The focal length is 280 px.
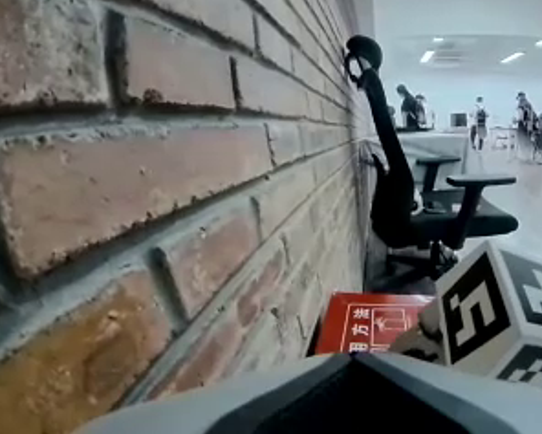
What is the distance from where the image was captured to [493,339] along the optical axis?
99 millimetres

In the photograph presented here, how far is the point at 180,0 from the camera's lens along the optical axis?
15.6 cm

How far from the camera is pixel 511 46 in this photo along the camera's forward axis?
113.89 inches

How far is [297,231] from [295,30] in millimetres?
320

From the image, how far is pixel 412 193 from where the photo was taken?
96.3 centimetres

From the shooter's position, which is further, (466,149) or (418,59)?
(418,59)

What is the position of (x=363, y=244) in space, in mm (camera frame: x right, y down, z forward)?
(467, 142, 1347)

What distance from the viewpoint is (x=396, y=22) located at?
3185 mm

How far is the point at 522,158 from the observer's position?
3.672 m

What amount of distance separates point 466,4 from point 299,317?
4.521 meters

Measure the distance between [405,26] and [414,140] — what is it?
3.106 m

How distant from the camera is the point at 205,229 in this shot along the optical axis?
18.7 cm

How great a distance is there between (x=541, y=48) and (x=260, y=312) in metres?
5.685

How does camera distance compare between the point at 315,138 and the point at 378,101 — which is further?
the point at 378,101

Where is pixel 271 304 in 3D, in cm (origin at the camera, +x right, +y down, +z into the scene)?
(-0.1, 8.9, 27.6)

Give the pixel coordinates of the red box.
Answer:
(367,326)

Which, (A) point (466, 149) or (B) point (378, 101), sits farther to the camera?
(A) point (466, 149)

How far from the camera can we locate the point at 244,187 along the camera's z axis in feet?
0.788

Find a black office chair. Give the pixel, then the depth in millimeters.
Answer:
(401, 189), 970 millimeters
